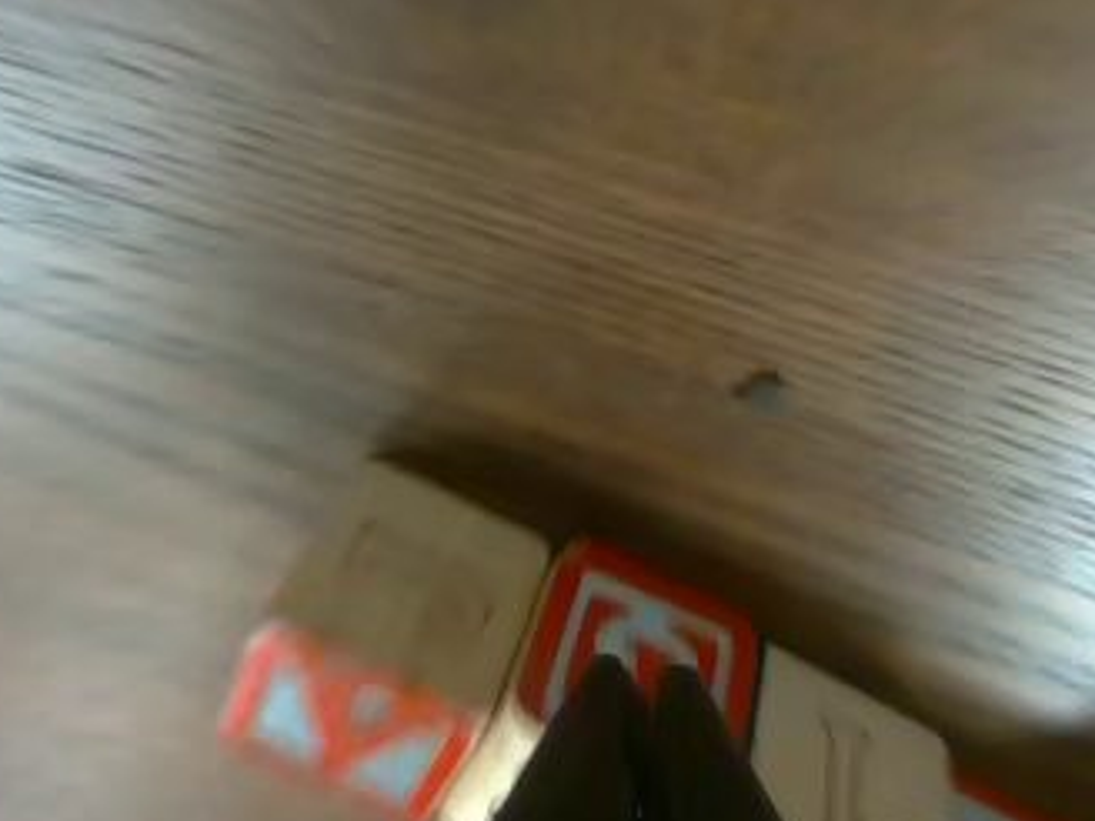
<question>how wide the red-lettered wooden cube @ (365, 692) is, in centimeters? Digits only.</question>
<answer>2.9</answer>
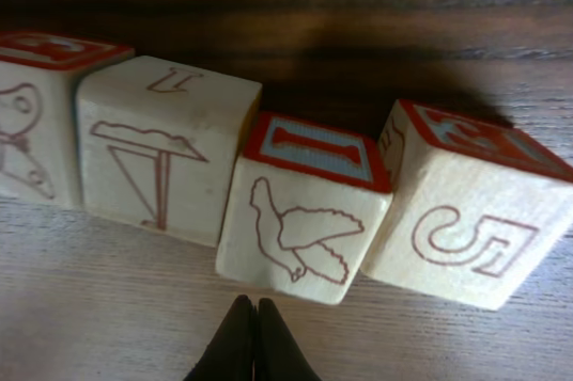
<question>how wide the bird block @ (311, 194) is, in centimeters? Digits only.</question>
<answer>2.8</answer>
